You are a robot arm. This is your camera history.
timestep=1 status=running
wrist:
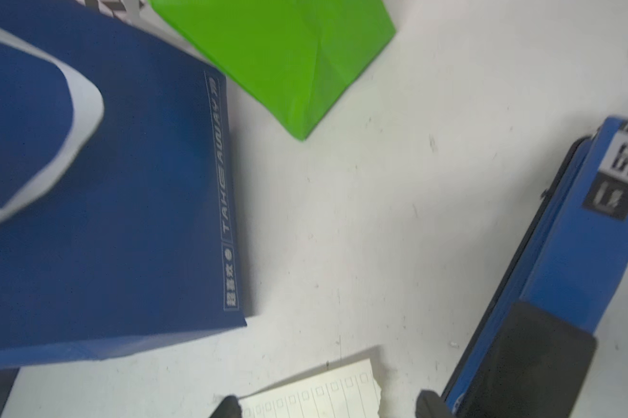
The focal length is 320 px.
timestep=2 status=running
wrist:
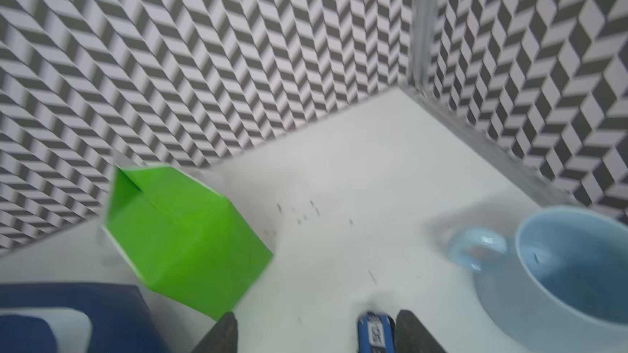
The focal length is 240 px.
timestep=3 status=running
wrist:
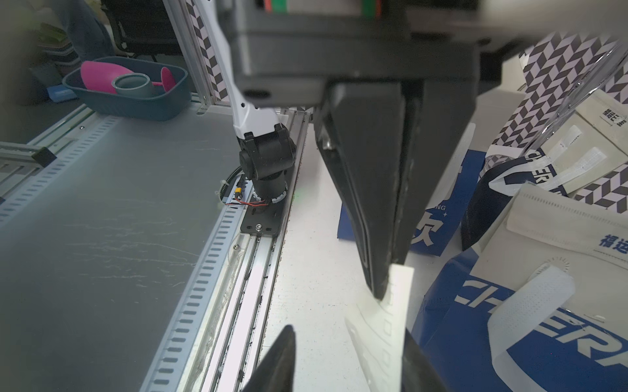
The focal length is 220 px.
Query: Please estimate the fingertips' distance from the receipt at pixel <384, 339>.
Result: 2.1cm
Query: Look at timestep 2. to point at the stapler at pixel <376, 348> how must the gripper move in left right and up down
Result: right by 7.0cm, then down by 14.7cm
